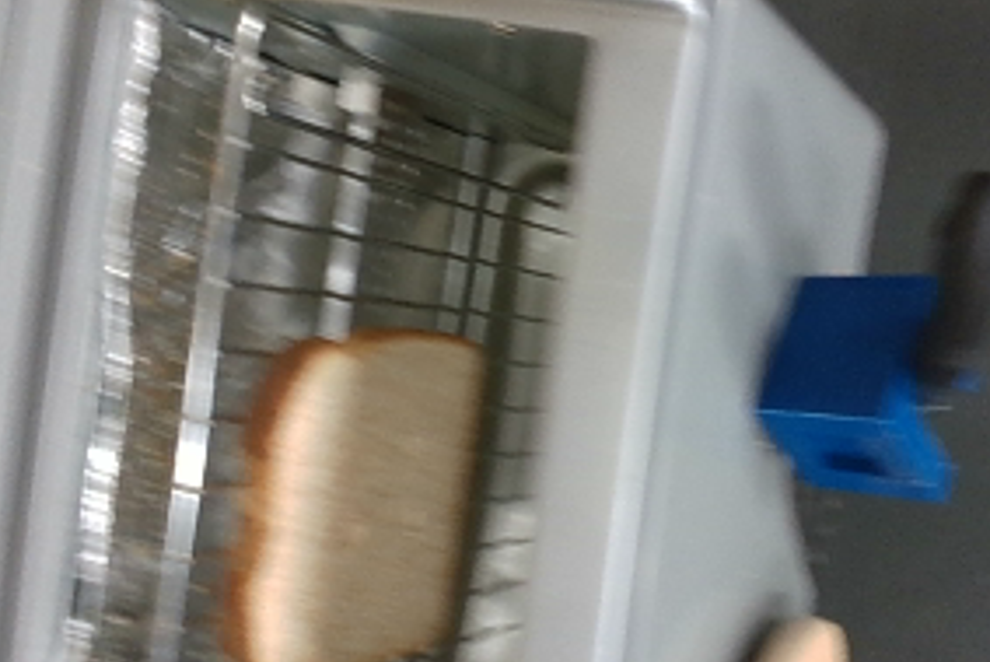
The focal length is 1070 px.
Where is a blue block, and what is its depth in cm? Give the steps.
Position in the image: (841, 394)
Opposite edges: (857, 278), (857, 488)
Size in the image = 488 − 278 = 210 px
Actual size ≈ 6.1 cm
Distance from the camera = focal length × actual size ÷ size in the image = 1070 × 6.1 ÷ 210 = 31.1 cm
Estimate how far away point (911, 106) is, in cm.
55.4
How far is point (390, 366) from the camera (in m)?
0.32
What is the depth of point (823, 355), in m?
0.30
